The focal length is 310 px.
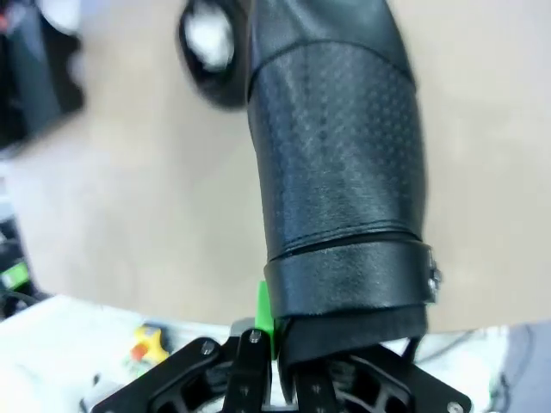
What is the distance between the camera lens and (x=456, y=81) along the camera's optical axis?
0.893ft

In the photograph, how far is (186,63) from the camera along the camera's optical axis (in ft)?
0.946

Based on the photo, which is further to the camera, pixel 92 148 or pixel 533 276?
pixel 92 148

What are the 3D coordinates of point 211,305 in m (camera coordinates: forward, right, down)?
(0.454, -0.097, 0.141)

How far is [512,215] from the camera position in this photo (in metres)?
0.280

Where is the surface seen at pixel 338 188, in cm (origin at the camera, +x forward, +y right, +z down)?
(9.6, 2.0, -0.8)

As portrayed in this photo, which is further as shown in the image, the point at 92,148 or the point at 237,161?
the point at 92,148

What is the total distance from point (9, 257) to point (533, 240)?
3.075 metres

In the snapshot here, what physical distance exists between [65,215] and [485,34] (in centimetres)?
75.0

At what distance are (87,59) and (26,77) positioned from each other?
0.411 ft

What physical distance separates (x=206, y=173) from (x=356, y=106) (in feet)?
1.069

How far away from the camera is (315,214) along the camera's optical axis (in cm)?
9.8

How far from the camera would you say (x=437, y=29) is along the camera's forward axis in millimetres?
264

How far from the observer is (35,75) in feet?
1.258

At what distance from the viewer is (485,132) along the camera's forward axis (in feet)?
0.896

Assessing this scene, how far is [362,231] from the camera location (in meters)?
0.093

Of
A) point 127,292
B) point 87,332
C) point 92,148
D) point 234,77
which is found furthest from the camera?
point 87,332

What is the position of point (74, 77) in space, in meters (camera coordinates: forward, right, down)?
(0.455, -0.371, -0.250)

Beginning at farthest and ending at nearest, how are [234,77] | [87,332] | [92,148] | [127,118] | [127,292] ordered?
[87,332] > [127,292] > [92,148] > [127,118] > [234,77]

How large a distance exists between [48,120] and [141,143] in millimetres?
199

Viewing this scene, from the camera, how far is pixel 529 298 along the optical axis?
0.942 feet

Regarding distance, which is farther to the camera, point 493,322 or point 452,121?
point 493,322

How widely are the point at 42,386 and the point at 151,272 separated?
56.7 cm
